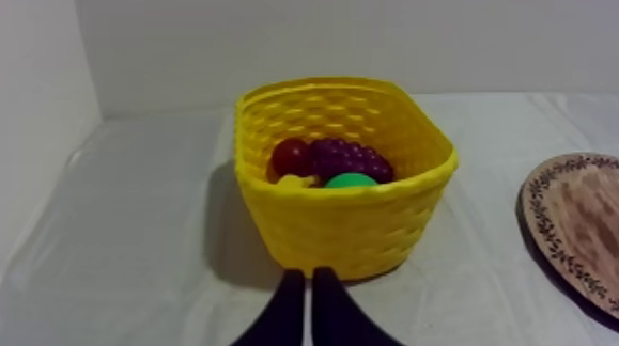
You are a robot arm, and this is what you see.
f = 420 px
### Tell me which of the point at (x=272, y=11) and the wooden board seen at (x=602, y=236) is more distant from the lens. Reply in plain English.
The point at (x=272, y=11) is more distant.

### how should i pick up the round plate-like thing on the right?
grip it by its rim

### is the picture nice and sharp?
not really, it's a bit soft and grainy, though the main objects are still easy to make out.

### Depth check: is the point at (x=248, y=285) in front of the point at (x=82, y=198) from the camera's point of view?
Yes.

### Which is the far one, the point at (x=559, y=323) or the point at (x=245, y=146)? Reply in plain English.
The point at (x=245, y=146), it's more distant.

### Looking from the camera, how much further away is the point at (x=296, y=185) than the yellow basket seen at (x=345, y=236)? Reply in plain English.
Something like 5.2 inches.

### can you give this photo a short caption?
yellow basket of fruit on a white surface

